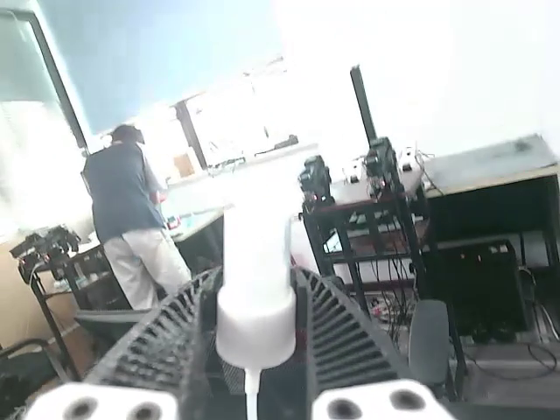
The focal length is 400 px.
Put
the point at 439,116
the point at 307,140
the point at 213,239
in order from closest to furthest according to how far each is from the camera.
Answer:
the point at 439,116
the point at 307,140
the point at 213,239

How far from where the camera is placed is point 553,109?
56.62 inches

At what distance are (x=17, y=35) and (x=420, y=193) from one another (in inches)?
107.78

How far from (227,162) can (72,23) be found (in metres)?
1.332

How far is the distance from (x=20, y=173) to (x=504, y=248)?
2667 millimetres

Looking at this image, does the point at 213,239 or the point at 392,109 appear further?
the point at 213,239

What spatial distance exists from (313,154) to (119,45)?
53.20 inches

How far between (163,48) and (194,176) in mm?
737

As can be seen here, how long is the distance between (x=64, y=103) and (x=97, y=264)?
1217mm

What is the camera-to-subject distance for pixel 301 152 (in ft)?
6.702

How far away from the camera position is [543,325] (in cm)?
150.8

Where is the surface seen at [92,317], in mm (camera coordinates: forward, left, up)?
(637, 292, -180)

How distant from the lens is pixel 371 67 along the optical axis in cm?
169.9

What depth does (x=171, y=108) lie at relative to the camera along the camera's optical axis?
2.343 metres

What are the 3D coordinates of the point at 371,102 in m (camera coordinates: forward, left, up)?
(1.745, -0.428, 0.451)

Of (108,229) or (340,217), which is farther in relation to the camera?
(108,229)

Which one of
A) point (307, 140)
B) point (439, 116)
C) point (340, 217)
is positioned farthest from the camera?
point (307, 140)

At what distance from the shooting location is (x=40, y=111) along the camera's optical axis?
2.625 meters

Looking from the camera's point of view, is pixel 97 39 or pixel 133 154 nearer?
pixel 133 154

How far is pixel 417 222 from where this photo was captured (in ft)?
4.255

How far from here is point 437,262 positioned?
1481mm

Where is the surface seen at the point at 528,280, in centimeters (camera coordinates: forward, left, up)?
(160.3, -102.6, -30.5)

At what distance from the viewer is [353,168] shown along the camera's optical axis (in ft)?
5.090
